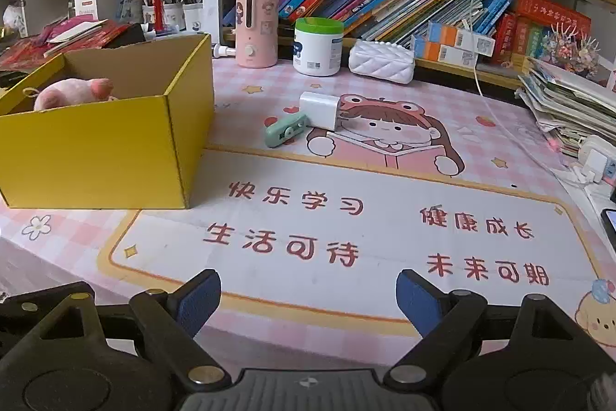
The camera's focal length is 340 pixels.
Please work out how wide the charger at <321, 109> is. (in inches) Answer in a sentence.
Width-wise, the charger at <321, 109> comes in at 2.0 in.
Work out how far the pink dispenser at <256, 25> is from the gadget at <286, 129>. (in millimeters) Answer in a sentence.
The gadget at <286, 129> lies at a distance from the pink dispenser at <256, 25> of about 306 mm.
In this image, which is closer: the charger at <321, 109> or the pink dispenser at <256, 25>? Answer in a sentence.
Between the pink dispenser at <256, 25> and the charger at <321, 109>, the nearer to the camera turns out to be the charger.
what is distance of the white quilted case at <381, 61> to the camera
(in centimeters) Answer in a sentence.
Seen from the camera, the white quilted case at <381, 61> lies at a depth of 60.7 cm.
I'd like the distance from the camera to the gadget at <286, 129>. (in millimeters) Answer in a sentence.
The camera sees the gadget at <286, 129> at a depth of 423 mm.
